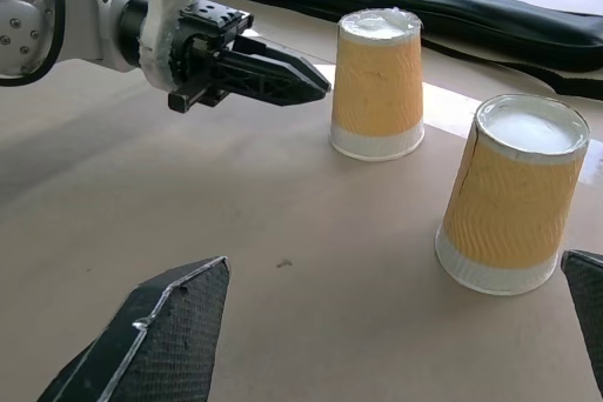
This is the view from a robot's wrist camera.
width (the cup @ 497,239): 5.7 cm
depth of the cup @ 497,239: 23.1 cm
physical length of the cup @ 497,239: 10.6 cm
